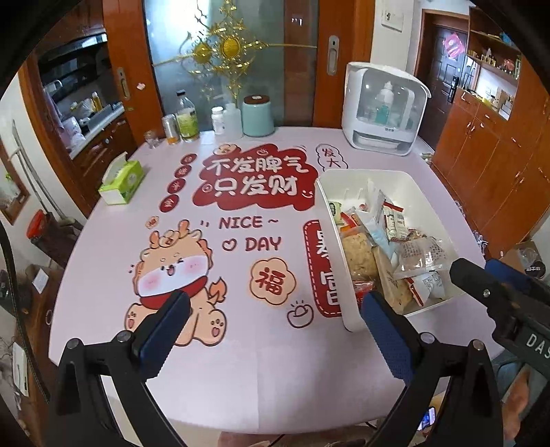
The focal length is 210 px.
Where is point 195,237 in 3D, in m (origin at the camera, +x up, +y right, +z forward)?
(-0.009, -0.162, 0.421)

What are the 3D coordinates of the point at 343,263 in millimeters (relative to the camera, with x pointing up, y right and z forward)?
(-44, 100, 291)

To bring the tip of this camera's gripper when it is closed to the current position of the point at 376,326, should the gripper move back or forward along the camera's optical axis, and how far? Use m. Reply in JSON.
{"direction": "back", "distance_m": 0.042}

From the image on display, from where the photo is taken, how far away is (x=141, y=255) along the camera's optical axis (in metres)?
0.393

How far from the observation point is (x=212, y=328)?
31.0 cm

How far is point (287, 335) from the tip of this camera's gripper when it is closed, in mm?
215

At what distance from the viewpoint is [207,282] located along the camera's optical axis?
360 mm

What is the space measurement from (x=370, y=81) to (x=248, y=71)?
41.3cm

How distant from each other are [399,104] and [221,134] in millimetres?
621

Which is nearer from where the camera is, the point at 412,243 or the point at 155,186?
the point at 412,243

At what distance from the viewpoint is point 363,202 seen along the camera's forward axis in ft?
1.553

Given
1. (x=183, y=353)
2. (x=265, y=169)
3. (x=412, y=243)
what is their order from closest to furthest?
(x=183, y=353) → (x=412, y=243) → (x=265, y=169)

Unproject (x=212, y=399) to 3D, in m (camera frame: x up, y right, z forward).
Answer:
(-0.251, -0.093, 0.237)

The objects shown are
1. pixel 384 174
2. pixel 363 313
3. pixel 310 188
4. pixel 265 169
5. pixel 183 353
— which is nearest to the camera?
pixel 363 313

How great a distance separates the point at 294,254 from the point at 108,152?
1.700 meters

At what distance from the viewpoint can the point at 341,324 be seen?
31.1 centimetres

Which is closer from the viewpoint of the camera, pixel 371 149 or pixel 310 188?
pixel 310 188

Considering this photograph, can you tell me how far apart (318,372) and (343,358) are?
0.045 m

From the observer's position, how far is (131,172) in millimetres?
497

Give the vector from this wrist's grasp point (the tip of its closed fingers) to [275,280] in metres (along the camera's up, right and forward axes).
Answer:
(-0.047, 0.003, 0.234)

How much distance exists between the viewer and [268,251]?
0.400 metres

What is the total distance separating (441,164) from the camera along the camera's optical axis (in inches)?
63.97

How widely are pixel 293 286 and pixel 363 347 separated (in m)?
0.162

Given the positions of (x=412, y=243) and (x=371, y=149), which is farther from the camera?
(x=371, y=149)

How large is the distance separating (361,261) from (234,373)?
273 mm

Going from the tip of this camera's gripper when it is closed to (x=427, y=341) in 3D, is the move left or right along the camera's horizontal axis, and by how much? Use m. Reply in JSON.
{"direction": "right", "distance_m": 0.062}

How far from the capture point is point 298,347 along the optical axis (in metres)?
0.291
